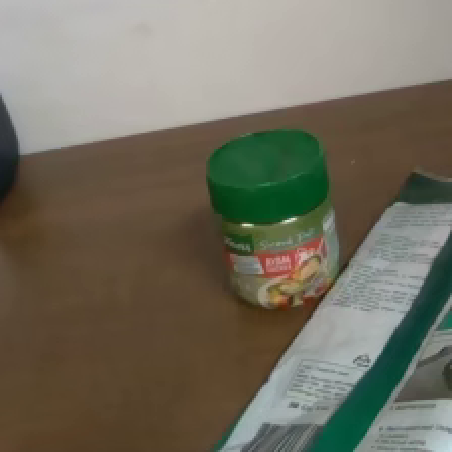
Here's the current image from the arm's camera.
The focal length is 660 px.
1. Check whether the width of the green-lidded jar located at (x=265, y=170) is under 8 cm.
Yes
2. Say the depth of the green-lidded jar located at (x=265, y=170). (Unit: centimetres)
It's about 34.5 cm away.
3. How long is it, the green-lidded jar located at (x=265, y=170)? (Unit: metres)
About 0.097 m.
